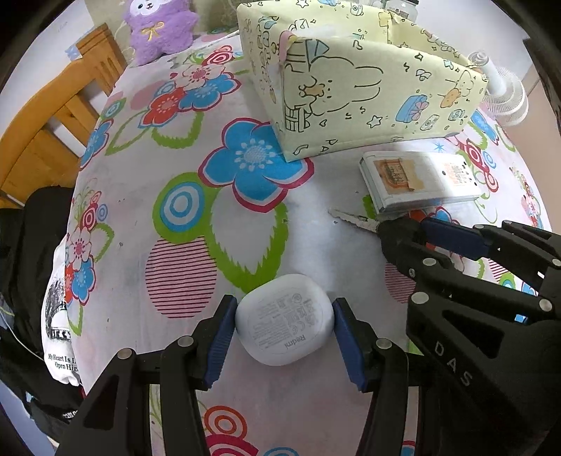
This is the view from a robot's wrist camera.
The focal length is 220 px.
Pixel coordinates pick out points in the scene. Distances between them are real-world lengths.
The straight-line distance between pixel (159, 252) and pixel (364, 232) is 6 inches.
Pixel (319, 110) lies at roughly 4 inches from the camera.
From where the picture was taken, pixel (115, 266) is about 5 inches away.
The picture puts pixel (328, 375) at a depth of 5 inches.
The distance from the camera to pixel (159, 252) is 5 inches.
In this image, the depth of pixel (309, 262) is roughly 5 inches.
Comparing how far pixel (352, 99) and pixel (364, 232) are from the camera, the farther is pixel (364, 232).
